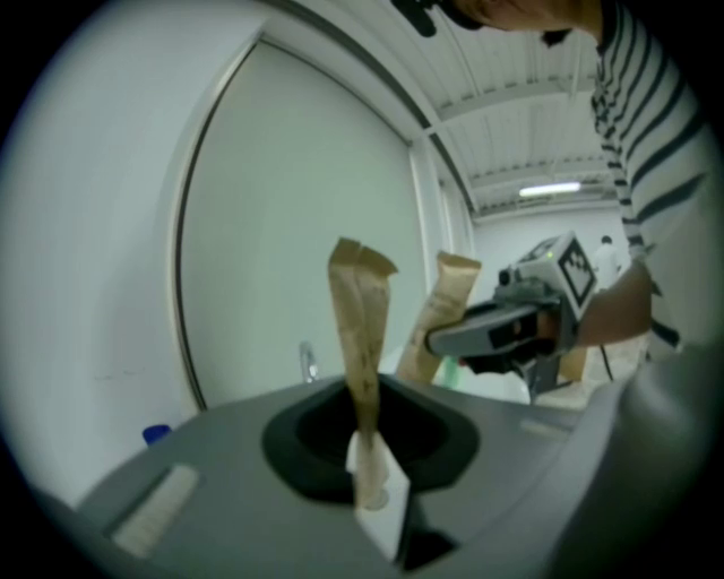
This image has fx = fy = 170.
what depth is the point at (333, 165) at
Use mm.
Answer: approx. 685 millimetres
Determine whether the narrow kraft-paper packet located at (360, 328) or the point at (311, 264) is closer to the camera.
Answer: the narrow kraft-paper packet located at (360, 328)
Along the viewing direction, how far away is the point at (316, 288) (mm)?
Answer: approx. 603 millimetres
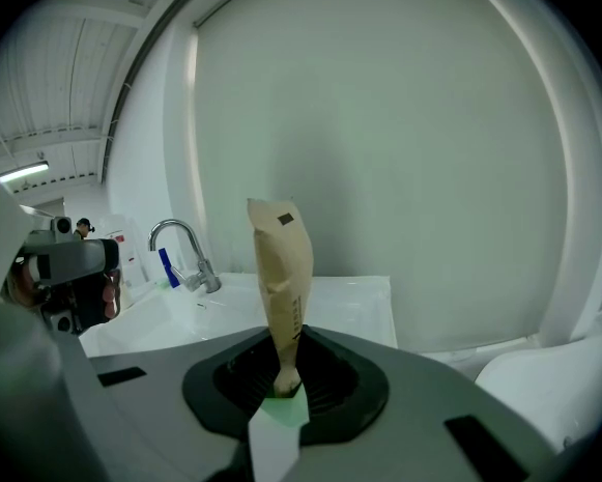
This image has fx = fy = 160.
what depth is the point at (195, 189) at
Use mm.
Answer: approx. 649 millimetres
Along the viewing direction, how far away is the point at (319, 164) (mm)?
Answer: approx. 447 millimetres
